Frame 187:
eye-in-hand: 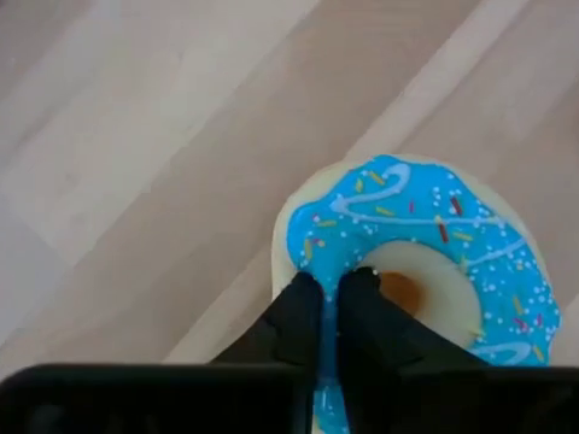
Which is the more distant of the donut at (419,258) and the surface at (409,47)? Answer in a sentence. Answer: Between the donut at (419,258) and the surface at (409,47), the object deeper in the scene is the surface at (409,47).
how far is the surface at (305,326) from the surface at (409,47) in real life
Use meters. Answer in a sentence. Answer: As the crow flies, the surface at (409,47) to the surface at (305,326) is 0.12 m.
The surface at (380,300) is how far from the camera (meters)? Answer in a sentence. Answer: The surface at (380,300) lies at roughly 0.08 m from the camera.
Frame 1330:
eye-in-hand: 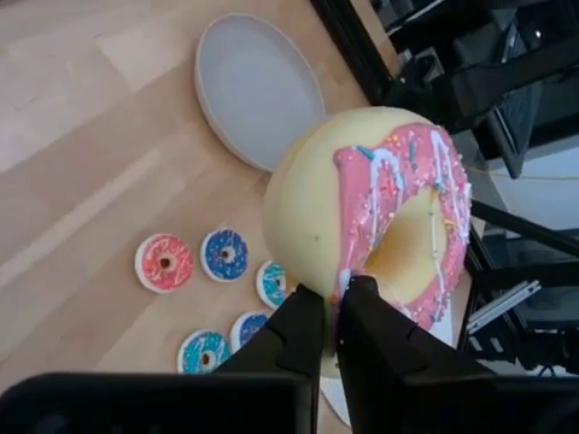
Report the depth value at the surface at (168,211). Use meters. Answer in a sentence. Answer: Looking through the camera, the surface at (168,211) is about 0.35 m away.
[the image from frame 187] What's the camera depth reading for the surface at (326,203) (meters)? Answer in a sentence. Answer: The surface at (326,203) is at a depth of 0.10 m.
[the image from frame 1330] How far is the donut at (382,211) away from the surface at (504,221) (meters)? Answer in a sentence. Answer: distance from the donut at (382,211) to the surface at (504,221) is roughly 0.65 m
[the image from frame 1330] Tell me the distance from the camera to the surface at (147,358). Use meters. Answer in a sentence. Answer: Along the camera's viewing axis, the surface at (147,358) is 0.31 m out.
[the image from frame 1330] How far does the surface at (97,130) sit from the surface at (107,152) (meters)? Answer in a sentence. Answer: The straight-line distance between the surface at (107,152) and the surface at (97,130) is 0.02 m.
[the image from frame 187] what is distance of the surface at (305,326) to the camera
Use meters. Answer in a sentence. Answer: The depth of the surface at (305,326) is 0.07 m.
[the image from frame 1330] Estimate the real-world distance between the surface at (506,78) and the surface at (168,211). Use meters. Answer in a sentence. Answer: In the real scene, the surface at (506,78) and the surface at (168,211) are separated by 0.47 m, point to point.
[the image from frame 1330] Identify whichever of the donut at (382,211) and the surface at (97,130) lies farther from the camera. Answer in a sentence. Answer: Between the surface at (97,130) and the donut at (382,211), the one that lies farther from the camera is the surface at (97,130).
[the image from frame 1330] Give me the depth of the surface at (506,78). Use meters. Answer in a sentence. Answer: The z-distance from the camera to the surface at (506,78) is 0.52 m.
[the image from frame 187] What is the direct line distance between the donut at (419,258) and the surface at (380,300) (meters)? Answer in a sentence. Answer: Taking depth into account, the donut at (419,258) and the surface at (380,300) are 0.03 m apart.
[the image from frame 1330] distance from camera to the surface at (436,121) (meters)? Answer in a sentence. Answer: The camera depth at the surface at (436,121) is 0.61 m.
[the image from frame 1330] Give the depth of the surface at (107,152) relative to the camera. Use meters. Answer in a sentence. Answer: The camera depth at the surface at (107,152) is 0.32 m.
